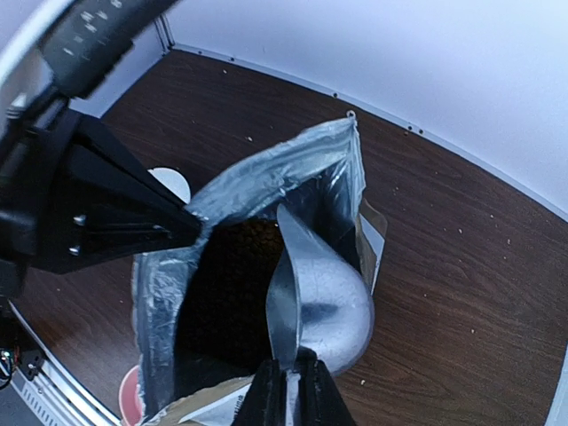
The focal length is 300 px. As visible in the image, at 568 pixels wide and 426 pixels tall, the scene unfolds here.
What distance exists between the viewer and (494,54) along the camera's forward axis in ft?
1.17

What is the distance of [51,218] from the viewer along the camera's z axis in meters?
0.09

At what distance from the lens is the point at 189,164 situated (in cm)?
51.9

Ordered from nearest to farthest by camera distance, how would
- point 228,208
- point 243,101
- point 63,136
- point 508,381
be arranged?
1. point 63,136
2. point 228,208
3. point 508,381
4. point 243,101

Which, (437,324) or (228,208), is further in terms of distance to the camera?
(437,324)

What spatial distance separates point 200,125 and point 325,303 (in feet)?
1.75

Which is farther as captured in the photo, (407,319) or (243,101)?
(243,101)

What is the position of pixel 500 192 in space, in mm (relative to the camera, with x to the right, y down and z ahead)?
(427, -37, 501)

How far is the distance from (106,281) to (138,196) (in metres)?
0.41

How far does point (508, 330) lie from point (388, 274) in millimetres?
249

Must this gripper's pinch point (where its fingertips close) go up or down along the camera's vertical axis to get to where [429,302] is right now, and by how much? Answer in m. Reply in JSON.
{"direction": "down", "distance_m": 0.087}

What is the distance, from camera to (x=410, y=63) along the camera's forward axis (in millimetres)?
464

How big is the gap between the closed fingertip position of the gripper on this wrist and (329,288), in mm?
32

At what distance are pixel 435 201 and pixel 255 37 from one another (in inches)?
19.73

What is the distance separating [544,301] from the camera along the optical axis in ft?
1.33

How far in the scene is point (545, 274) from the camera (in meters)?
0.43

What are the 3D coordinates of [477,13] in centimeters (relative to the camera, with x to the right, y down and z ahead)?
(28.3, -29.3, 31.9)

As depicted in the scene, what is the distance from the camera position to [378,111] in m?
0.58

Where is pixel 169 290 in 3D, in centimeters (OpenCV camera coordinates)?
(-6.6, 4.5, 15.6)

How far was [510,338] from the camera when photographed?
0.38 m

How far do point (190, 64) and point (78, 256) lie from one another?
665 millimetres

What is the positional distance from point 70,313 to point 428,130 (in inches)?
30.12

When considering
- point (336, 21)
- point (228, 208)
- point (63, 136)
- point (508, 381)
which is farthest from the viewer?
point (336, 21)

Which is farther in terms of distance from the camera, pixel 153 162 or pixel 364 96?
pixel 364 96

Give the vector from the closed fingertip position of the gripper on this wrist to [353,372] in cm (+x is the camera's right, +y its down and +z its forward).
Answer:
(9.1, 17.3, 28.5)

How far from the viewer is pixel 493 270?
434mm

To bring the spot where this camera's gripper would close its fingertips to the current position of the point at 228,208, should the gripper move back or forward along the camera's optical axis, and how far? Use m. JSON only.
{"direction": "forward", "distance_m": 0.071}
